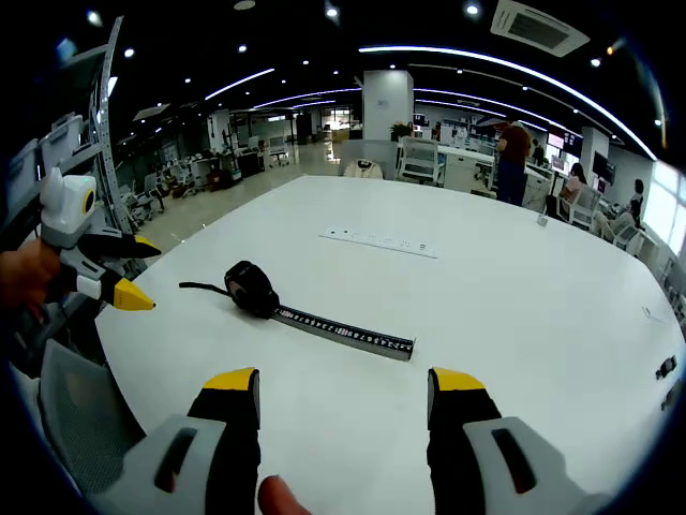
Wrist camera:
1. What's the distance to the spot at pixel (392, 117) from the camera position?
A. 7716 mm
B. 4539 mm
B
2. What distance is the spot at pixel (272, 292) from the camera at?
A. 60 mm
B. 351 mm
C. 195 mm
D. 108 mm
B
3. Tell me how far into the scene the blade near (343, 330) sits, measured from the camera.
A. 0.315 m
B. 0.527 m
A
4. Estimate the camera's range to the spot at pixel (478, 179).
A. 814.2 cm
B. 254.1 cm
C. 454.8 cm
B
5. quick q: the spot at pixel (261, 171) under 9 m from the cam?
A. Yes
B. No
A
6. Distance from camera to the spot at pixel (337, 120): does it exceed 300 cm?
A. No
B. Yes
B
